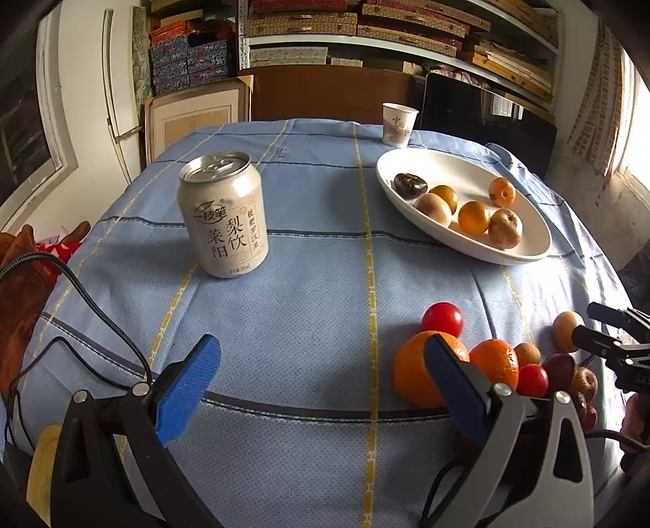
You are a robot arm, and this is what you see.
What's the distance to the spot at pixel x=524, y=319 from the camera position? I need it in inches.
About 7.0 inches.
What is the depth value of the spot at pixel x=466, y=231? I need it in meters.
Its depth is about 0.240 meters.
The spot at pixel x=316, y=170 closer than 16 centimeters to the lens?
No
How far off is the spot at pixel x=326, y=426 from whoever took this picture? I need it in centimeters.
It's about 12.6 centimeters away.
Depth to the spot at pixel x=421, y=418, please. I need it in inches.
5.1 inches, roughly.
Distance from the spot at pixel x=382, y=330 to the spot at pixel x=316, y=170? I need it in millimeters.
I'd say 257 millimeters.
